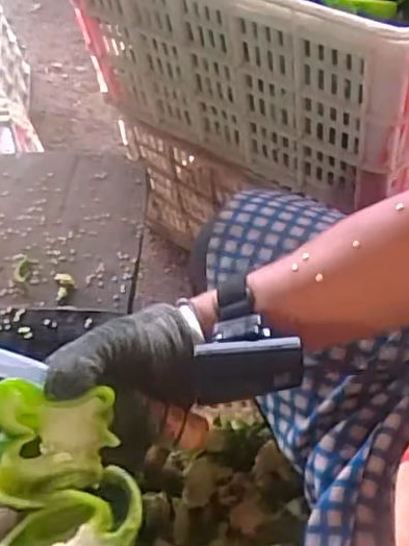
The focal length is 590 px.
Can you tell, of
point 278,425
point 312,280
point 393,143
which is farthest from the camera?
point 393,143

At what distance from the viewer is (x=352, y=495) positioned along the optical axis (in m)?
0.431

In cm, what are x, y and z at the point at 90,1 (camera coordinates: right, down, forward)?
(-14.9, -34.9, 74.3)

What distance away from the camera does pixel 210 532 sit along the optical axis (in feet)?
2.074

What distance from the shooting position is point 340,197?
72.6 centimetres

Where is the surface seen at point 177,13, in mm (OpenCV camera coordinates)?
(-33, -297, 652)

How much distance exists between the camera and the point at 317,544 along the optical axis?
0.438 meters

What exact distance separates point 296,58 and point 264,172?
210mm

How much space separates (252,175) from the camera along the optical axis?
2.636ft

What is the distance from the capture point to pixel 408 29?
0.483 m

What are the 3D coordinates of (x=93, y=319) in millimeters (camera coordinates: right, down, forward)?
(-106, 41, 609)

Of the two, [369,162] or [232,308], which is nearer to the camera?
[232,308]

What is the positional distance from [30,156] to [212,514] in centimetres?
45.8

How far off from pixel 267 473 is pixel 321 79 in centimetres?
42.0

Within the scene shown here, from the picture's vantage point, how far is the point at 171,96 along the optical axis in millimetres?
786

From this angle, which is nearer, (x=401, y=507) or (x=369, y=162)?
(x=401, y=507)

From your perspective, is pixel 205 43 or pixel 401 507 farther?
pixel 205 43

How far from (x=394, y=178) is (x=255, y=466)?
350 mm

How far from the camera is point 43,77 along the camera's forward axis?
52.79 inches

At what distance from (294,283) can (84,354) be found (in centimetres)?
14.1

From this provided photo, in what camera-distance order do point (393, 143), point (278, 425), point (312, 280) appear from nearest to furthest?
point (312, 280) < point (278, 425) < point (393, 143)

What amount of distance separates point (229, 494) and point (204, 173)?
0.424m

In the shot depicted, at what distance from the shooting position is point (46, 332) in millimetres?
609
